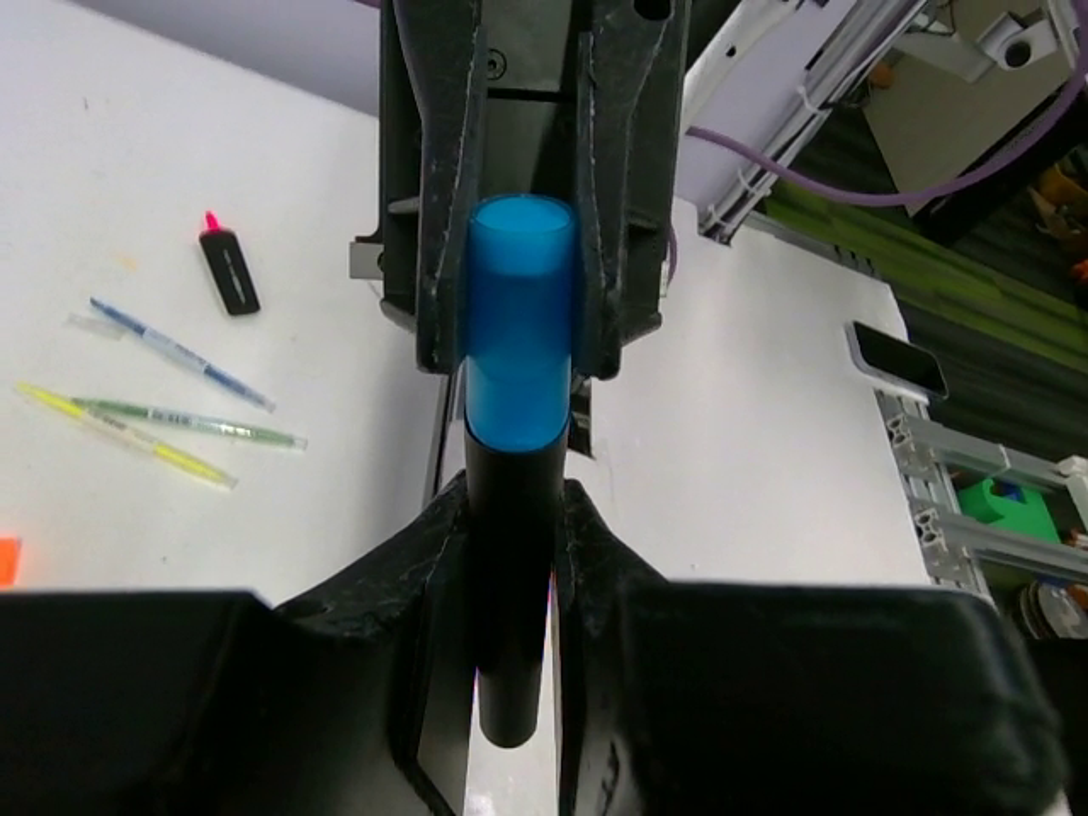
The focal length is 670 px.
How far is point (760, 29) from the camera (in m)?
0.405
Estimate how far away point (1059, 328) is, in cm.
313.6
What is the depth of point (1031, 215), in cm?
379.5
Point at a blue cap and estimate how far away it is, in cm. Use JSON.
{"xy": [519, 233], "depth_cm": 9.0}
